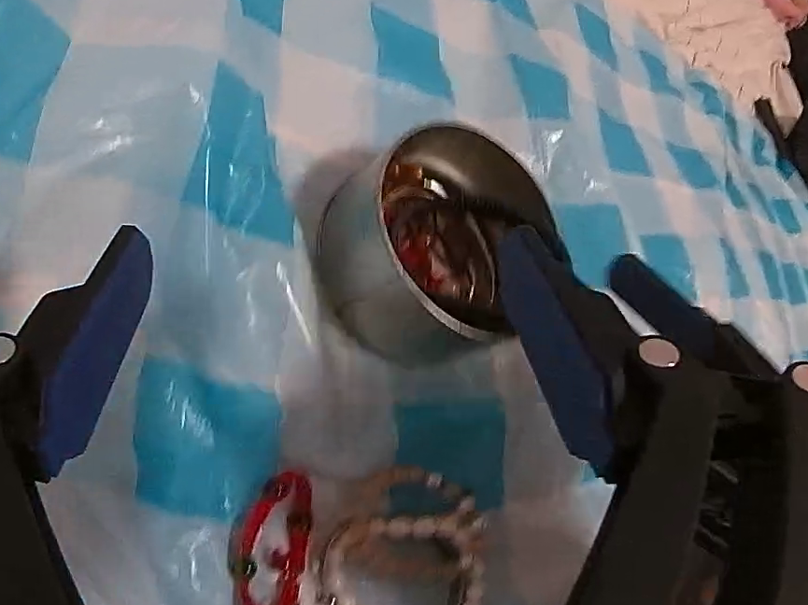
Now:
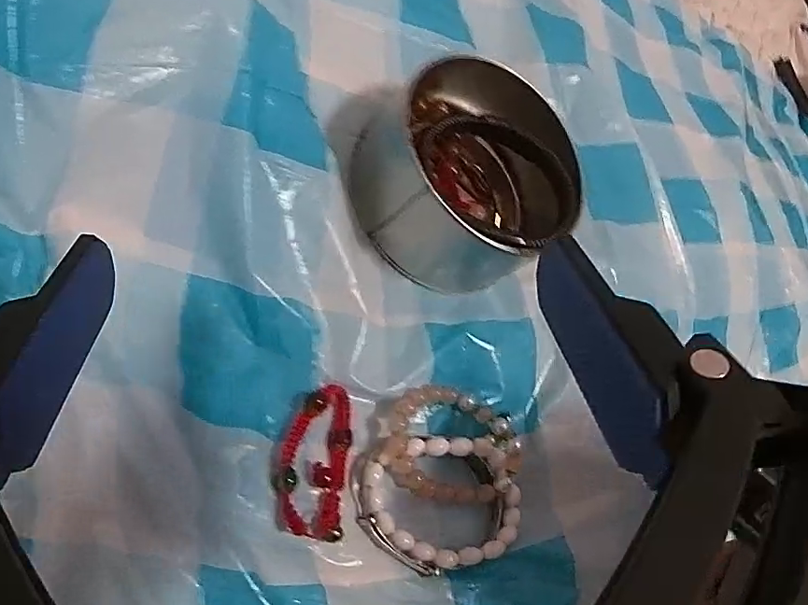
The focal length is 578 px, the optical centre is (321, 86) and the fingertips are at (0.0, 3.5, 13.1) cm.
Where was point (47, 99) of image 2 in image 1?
out of view
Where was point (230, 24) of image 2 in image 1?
[192, 86]
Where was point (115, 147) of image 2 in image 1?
[65, 223]
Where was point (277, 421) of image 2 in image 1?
[235, 507]
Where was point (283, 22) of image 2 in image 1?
[250, 82]
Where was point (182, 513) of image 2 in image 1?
out of view
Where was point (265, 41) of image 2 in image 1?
[230, 105]
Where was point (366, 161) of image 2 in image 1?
[334, 232]
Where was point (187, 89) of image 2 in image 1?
[144, 158]
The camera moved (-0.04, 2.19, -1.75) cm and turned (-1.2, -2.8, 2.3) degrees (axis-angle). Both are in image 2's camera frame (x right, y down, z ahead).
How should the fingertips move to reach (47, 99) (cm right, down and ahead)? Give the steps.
Match in image 1: out of view, so can't triangulate
Depth by eye: about 18.1 cm
Right of the camera: about -9.3 cm
Down from the camera: about 0.4 cm
Offset = (right, down, depth) - fingertips = (-9.3, 0.4, 18.1) - (0.0, 3.5, 13.1) = (-9.3, -3.1, 5.0) cm
Would the fingertips close on that exact spot? no
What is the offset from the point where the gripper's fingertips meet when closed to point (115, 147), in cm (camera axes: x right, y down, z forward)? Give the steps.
Match in image 1: (65, 223)
Lens distortion: too large to triangulate
Depth by eye: about 19.1 cm
Right of the camera: about -7.2 cm
Down from the camera: about 2.1 cm
Offset = (right, down, depth) - fingertips = (-7.2, 2.1, 19.1) - (0.0, 3.5, 13.1) = (-7.2, -1.4, 6.0) cm
Would the fingertips close on that exact spot? no
